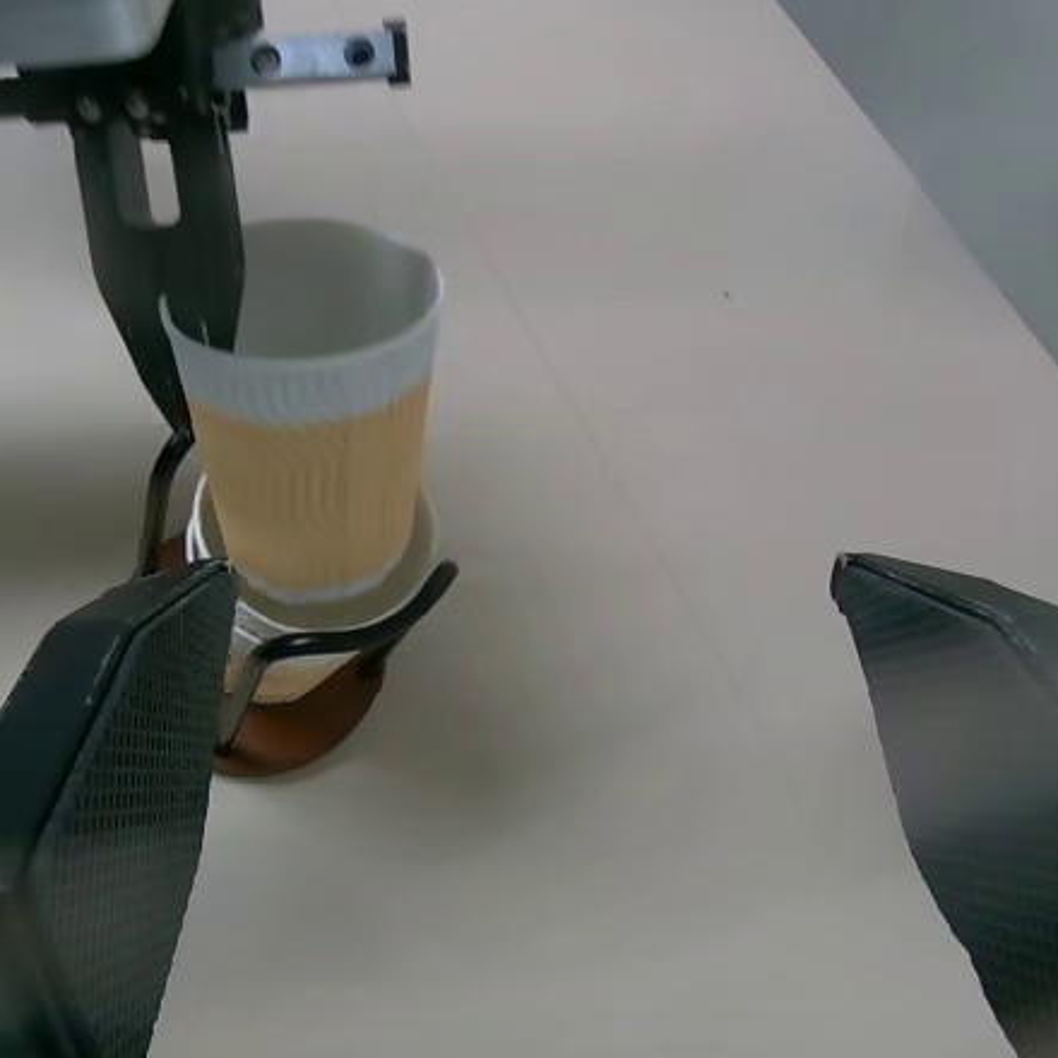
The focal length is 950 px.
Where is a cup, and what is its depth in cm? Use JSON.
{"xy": [306, 414], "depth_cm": 22.3}
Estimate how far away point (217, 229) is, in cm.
22.2
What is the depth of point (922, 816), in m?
0.084
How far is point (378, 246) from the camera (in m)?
0.244
